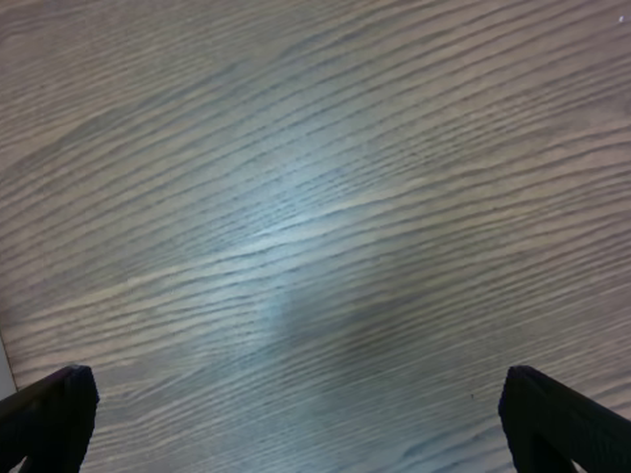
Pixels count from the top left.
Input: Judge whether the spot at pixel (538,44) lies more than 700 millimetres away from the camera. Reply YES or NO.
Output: NO.
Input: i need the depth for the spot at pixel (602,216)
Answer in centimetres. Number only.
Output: 28.9
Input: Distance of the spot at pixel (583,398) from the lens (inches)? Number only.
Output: 3.0
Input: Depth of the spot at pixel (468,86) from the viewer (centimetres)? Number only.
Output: 29.4
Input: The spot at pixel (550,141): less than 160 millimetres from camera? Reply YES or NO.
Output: NO.
